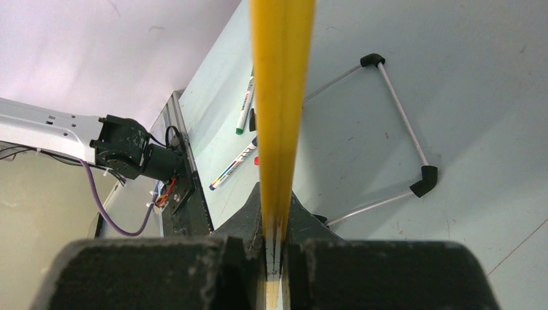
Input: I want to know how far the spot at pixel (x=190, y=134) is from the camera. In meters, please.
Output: 0.582m.
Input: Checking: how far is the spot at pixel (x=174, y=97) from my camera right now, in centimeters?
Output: 75.1cm.
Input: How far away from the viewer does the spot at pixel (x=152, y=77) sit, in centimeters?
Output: 73.2cm.
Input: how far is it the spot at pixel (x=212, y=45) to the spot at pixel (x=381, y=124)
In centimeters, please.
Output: 61.3cm.
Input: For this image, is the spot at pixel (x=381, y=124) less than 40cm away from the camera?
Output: Yep.
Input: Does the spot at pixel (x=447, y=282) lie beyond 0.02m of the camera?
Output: Yep.
